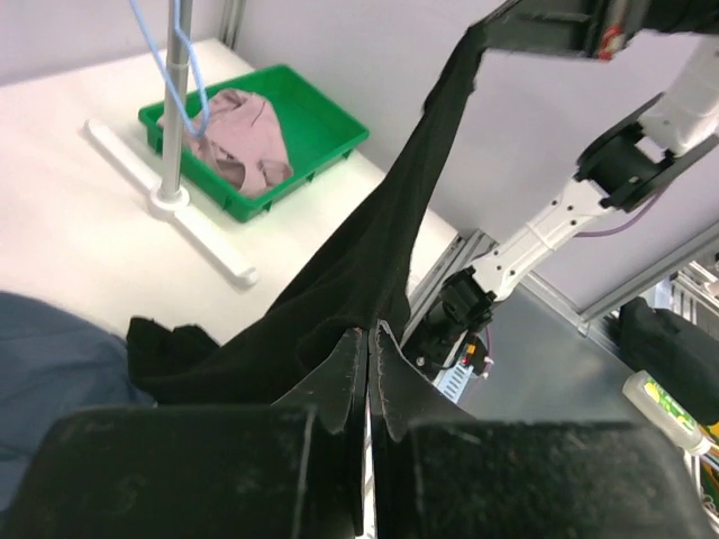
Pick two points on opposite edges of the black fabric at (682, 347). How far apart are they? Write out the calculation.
Actual size ≈ 13.6 cm
Edge pixels: (657, 380), (698, 328)
Apparent size = √((698 - 657)² + (380 - 328)²) = 66 px
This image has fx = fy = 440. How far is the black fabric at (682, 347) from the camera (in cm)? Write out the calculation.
Distance from the camera = focal length · actual size / apparent size = 440 · 13.6 / 66 = 90.7 cm
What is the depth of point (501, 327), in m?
0.82
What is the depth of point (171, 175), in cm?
61.4
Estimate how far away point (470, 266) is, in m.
0.64
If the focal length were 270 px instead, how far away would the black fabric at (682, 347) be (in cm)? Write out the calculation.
Distance from the camera = focal length · actual size / apparent size = 270 · 13.6 / 66 = 55.6 cm
